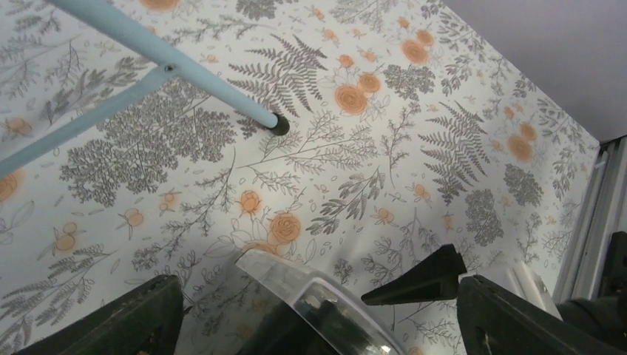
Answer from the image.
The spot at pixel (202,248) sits 261 millimeters from the camera.
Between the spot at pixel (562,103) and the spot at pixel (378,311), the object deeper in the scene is the spot at pixel (562,103).
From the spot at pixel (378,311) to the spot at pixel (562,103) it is 514 millimeters.
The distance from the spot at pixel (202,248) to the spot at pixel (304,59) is 240 millimeters.
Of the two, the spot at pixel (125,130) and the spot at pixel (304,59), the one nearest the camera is the spot at pixel (125,130).
